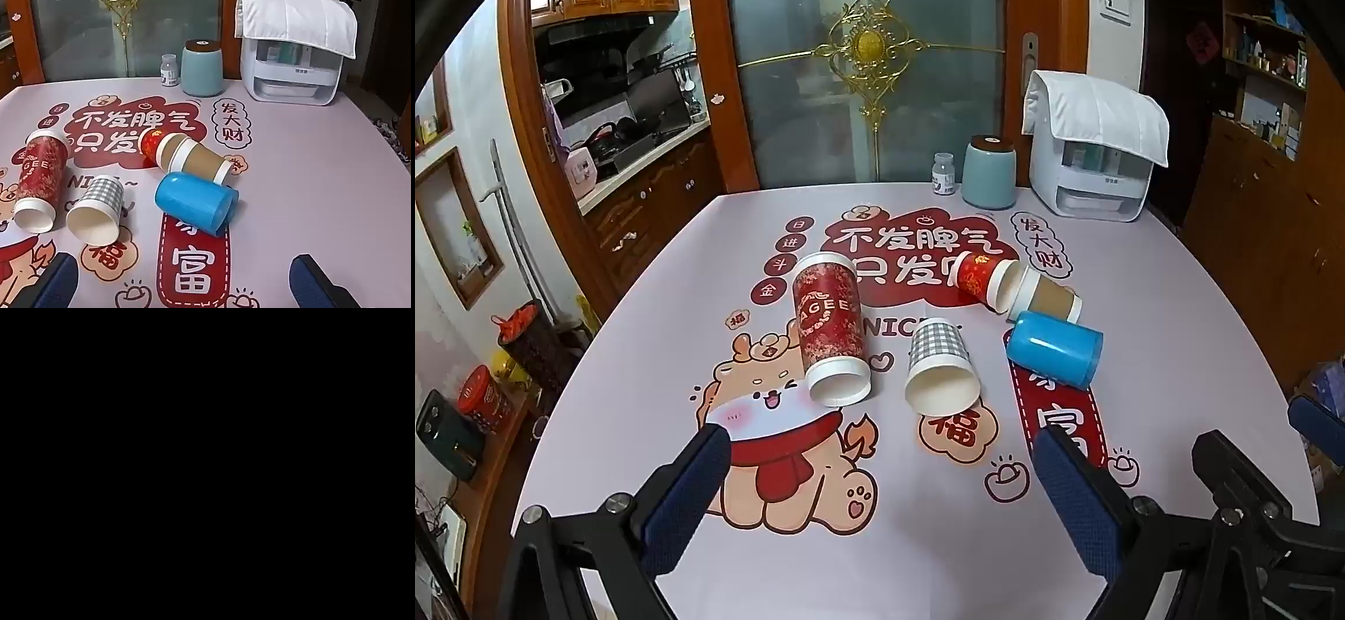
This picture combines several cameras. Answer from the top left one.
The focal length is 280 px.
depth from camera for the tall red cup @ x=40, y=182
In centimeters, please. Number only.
37.2
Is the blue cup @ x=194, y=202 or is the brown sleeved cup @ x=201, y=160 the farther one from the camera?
brown sleeved cup
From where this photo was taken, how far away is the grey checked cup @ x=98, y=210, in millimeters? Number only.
332
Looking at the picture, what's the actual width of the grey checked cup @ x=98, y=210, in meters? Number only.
0.063
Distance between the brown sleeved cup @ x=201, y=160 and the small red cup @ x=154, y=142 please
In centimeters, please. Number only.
9.0
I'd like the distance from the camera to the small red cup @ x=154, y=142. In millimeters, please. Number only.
458
